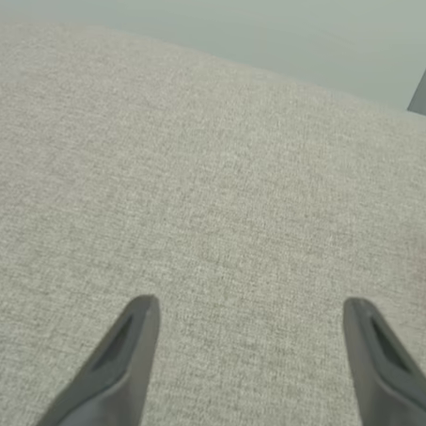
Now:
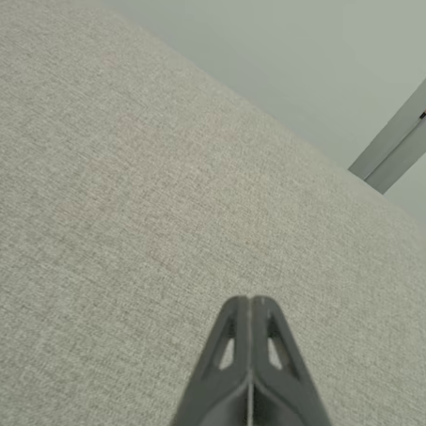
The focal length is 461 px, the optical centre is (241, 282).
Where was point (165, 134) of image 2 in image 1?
[192, 130]
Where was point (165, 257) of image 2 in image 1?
[219, 255]
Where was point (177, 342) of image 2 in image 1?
[253, 343]
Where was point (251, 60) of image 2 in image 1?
[271, 35]
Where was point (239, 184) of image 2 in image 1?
[283, 157]
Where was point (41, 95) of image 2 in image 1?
[60, 130]
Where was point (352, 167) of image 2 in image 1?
[409, 109]
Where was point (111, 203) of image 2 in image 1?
[151, 215]
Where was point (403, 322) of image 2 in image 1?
out of view
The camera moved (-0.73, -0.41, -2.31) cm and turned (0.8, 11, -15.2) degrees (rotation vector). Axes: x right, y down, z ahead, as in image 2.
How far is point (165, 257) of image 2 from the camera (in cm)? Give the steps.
In image 1: (219, 255)
Lens distortion: small
With the camera's turn undone = (219, 255) rotated by (-0.8, -11, 15.2) degrees = (137, 244)
Shift in x = 137 − 165 = -28 px
Pixels from centre = 137 − 241 = -104 px
Depth = (focal length × move right − pixels from centre × move ahead) / shift = (461 × (-0.73) − (-104) × (-2.31)) / (-28) = (-336.53 − 240.24) / (-28) = -576.77 / (-28) = 20.6 cm
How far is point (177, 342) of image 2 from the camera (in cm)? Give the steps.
In image 1: (253, 343)
Lens distortion: small
With the camera's turn undone = (253, 343) rotated by (-0.8, -11, 15.2) degrees = (147, 340)
Shift in x = 147 − 177 = -30 px
Pixels from centre = 147 − 241 = -94 px
Depth = (focal length × move right − pixels from centre × move ahead) / shift = (461 × (-0.73) − (-94) × (-2.31)) / (-30) = (-336.53 − 217.14) / (-30) = -553.67 / (-30) = 18.5 cm
